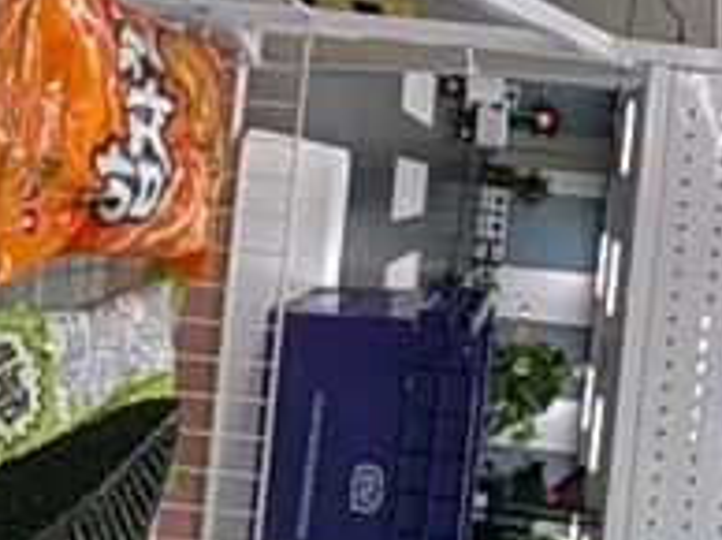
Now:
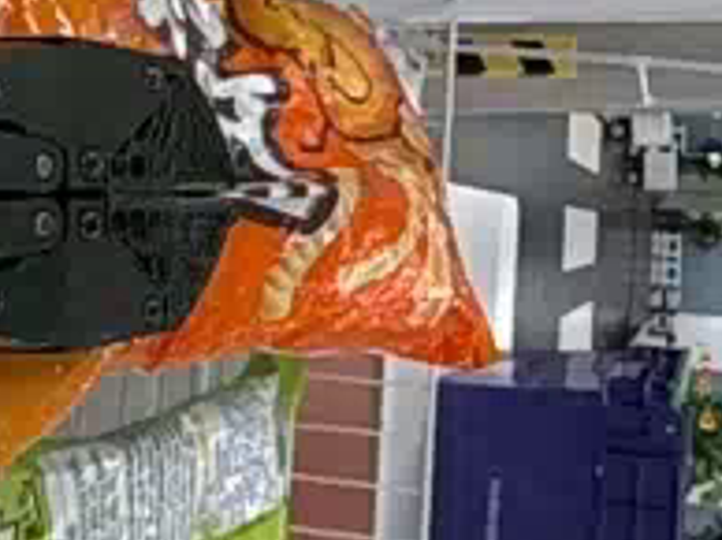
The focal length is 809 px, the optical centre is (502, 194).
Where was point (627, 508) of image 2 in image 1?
[428, 415]
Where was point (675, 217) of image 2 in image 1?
[503, 173]
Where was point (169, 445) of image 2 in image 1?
[112, 316]
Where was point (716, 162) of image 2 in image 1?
[545, 122]
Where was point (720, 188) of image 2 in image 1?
[548, 147]
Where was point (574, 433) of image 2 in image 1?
[389, 354]
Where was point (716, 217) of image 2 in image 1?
[542, 175]
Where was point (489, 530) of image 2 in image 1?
[312, 436]
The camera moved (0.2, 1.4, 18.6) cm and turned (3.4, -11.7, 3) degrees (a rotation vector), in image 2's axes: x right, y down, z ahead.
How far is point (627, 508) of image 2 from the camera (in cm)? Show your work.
Match in image 1: (428, 415)
Lens distortion: small
Corrected for the turn = (428, 415) rotated by (-3.4, 11.7, -3) degrees = (607, 468)
Disparity in y = 468 - 508 = -40 px
Pixels from centre = 468 - 194 = 274 px
Depth = (focal length * move down - pixels from centre * move ahead) / disparity = (809 * 1.4 - 274 * 18.6) / (-40) = (1132.6 - 5096.4) / (-40) = -3963.8 / (-40) = 99.1 cm
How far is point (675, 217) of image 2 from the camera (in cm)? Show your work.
Match in image 1: (503, 173)
Lens distortion: small
Corrected for the turn = (503, 173) rotated by (-3.4, 11.7, -3) degrees = (671, 217)
Disparity in x = 671 - 675 = -4 px, too small to triangulate
Depth: about 804.0 cm
